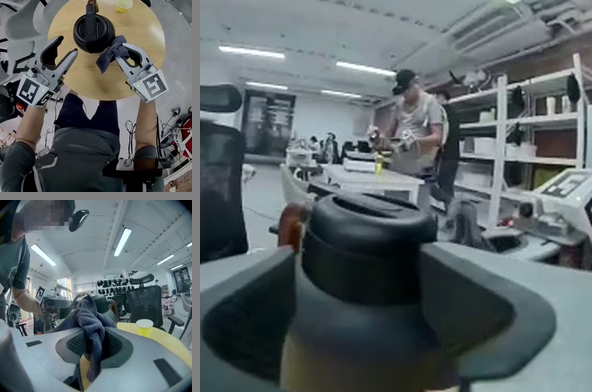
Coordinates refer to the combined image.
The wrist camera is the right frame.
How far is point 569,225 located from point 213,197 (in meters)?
1.013

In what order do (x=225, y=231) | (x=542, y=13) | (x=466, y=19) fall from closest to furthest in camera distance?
(x=225, y=231)
(x=542, y=13)
(x=466, y=19)

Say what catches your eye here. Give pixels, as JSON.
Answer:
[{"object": "kettle", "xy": [363, 308]}]

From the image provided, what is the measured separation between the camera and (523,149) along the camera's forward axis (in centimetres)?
254.4

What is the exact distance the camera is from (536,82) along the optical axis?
2.204 m

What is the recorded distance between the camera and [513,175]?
2665 millimetres

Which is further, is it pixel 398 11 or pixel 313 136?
pixel 313 136

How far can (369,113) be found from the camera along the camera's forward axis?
5553 millimetres

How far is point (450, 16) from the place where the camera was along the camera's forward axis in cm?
265.8

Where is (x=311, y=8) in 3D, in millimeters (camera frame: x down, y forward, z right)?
(-2446, 2323, -1073)

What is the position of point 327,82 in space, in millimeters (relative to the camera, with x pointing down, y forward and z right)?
(-2501, 4627, -1503)

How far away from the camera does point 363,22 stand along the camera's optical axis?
266.7 cm

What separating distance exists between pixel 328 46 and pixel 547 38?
12.261ft

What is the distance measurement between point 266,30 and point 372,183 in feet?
12.265

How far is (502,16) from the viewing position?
2212 mm

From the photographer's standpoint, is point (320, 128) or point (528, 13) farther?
point (320, 128)

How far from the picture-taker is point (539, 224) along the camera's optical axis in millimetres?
247

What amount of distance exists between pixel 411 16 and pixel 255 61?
11.433ft
